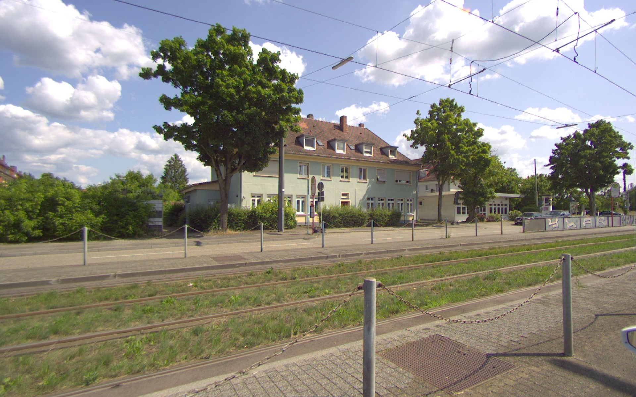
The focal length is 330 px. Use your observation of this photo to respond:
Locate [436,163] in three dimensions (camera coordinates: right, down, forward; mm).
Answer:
(11232, -3496, 31500)

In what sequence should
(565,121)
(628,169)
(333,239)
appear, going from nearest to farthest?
(333,239) → (565,121) → (628,169)

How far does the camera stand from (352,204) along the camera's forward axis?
3246 cm

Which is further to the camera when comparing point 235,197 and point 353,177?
point 353,177

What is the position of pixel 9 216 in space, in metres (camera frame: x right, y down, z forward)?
(-14.17, 0.70, 14.85)

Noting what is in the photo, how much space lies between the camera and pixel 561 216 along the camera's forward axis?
22.3 metres

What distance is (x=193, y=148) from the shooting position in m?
18.8

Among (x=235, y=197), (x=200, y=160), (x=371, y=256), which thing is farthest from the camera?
(x=235, y=197)

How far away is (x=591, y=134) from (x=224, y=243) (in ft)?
175

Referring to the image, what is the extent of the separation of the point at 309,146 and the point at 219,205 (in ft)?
44.6

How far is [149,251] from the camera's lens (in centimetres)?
1262

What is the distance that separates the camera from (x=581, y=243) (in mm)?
13720

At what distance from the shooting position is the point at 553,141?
49.4 meters

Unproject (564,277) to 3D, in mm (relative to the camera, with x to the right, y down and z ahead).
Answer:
(5311, 1595, 7084)

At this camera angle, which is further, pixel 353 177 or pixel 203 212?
pixel 353 177

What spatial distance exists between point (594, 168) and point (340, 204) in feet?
129

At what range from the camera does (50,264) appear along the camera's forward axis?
30.4 feet

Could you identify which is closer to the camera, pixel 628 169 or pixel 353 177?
pixel 353 177

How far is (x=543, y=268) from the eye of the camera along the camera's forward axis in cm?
831

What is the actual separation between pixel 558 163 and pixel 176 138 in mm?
51663

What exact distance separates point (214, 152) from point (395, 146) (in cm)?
2280

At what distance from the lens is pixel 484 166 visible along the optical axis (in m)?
36.1

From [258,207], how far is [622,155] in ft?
166
